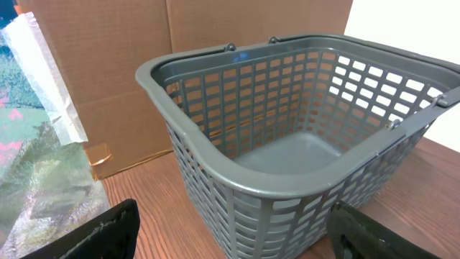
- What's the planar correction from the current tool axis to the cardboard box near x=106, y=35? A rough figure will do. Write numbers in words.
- Eight inches to the left; two inches up.
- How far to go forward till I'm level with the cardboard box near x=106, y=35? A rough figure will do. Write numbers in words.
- Fourteen inches.
